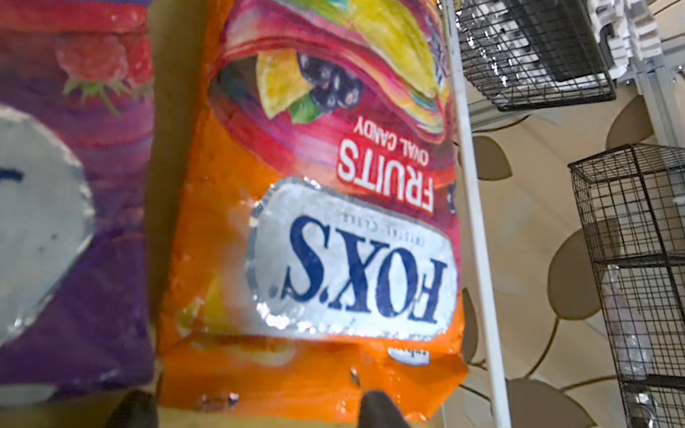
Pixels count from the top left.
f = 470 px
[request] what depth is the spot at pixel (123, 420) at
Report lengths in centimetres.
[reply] 8.1 centimetres from the camera.
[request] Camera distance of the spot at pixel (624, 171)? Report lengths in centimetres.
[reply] Estimated at 70.4 centimetres.
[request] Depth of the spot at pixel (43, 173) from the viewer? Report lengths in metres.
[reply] 0.068 metres, roughly.
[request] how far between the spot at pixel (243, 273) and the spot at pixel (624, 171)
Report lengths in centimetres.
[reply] approx 72.3 centimetres
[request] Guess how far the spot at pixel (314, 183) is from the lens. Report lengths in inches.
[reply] The camera is 4.6 inches from the spot at pixel (314, 183).
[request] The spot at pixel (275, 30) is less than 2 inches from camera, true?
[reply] no
